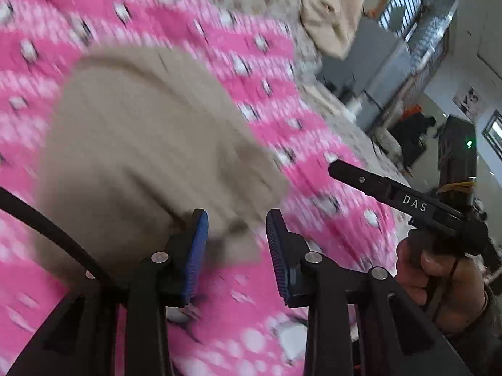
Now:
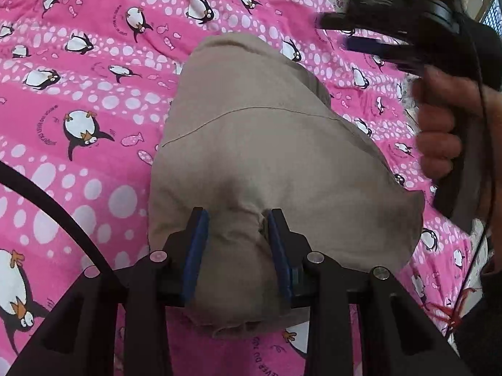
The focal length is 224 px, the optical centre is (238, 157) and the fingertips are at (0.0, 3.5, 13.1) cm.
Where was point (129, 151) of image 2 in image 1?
[24, 175]
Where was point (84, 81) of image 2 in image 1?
out of view
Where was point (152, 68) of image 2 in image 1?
[42, 95]
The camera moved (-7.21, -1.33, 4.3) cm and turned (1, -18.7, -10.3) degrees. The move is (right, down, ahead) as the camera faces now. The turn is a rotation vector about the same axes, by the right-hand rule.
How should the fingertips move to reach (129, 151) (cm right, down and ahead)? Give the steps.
Match in image 1: (24, 175)
Lens distortion: too large to triangulate
Depth by eye: about 16.0 cm
Right of the camera: about -8.5 cm
Down from the camera: about -0.5 cm
Offset = (right, down, depth) - fingertips = (-8.5, -0.5, 16.0) - (0.0, 3.5, 13.1) = (-8.5, -4.0, 2.9) cm
If I closed now, would that point be between the fingertips? no
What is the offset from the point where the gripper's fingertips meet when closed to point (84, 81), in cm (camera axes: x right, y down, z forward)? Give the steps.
Match in image 1: out of view, so can't triangulate
Depth by eye: about 20.0 cm
Right of the camera: about -17.6 cm
Down from the camera: about -8.7 cm
Offset = (right, down, depth) - fingertips = (-17.6, -8.7, 20.0) - (0.0, 3.5, 13.1) = (-17.6, -12.2, 6.9) cm
If I closed now, would that point be between the fingertips? no
